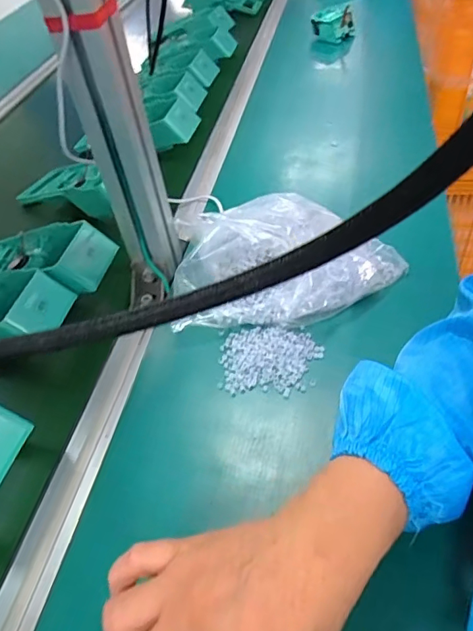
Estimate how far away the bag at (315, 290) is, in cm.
49.9
